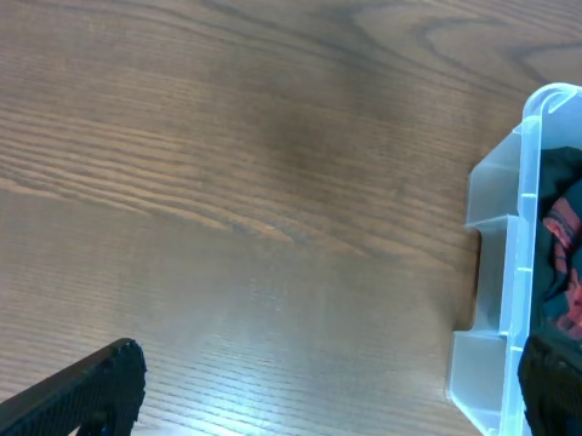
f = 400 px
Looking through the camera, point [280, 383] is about 35.5 centimeters away.
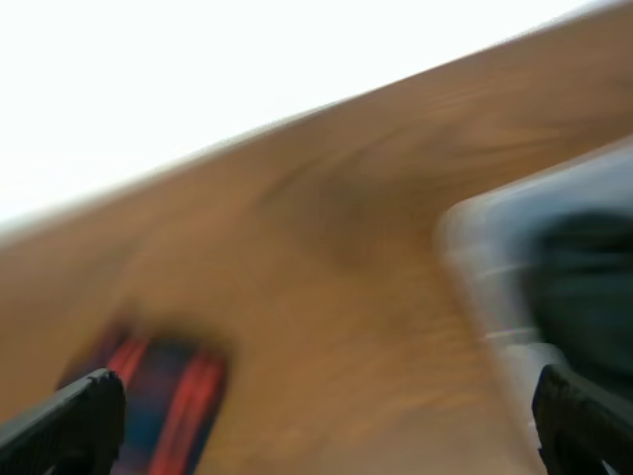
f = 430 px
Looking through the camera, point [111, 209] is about 54.0 centimeters away.
